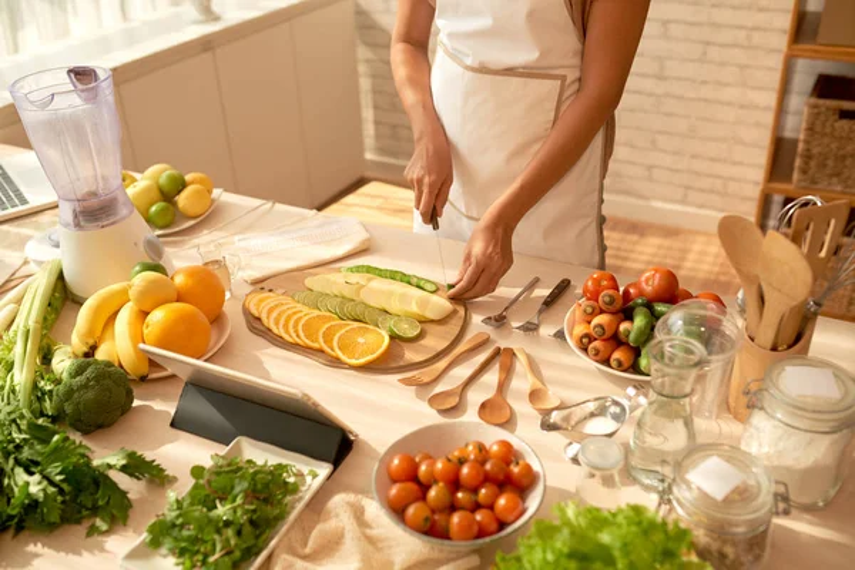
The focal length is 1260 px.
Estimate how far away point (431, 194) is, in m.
1.895
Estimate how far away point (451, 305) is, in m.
1.711
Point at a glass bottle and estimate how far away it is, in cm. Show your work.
Pixel: (666, 411)
Endpoints: (649, 489), (681, 337)
Apparent size = √((681 - 649)² + (489 - 337)²) = 155 px
True size ≈ 16.7 cm
Distance = focal length × true size / apparent size = 1260 × 16.7 / 155 = 135.8 cm
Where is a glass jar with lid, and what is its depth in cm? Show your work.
Pixel: (804, 426)
Endpoints: (800, 356), (808, 508)
Apparent size = √((808 - 800)² + (508 - 356)²) = 152 px
True size ≈ 15.7 cm
Distance = focal length × true size / apparent size = 1260 × 15.7 / 152 = 130.1 cm
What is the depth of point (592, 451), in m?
1.310
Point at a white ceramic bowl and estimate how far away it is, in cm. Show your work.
Pixel: (445, 446)
Endpoints: (378, 460), (545, 483)
Apparent size = √((545 - 378)² + (483 - 460)²) = 169 px
True size ≈ 18.8 cm
Distance = focal length × true size / apparent size = 1260 × 18.8 / 169 = 140.2 cm
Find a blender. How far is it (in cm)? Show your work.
Pixel: (86, 175)
Endpoints: (57, 70), (114, 281)
Apparent size = √((114 - 57)² + (281 - 70)²) = 219 px
True size ≈ 29.8 cm
Distance = focal length × true size / apparent size = 1260 × 29.8 / 219 = 171.5 cm
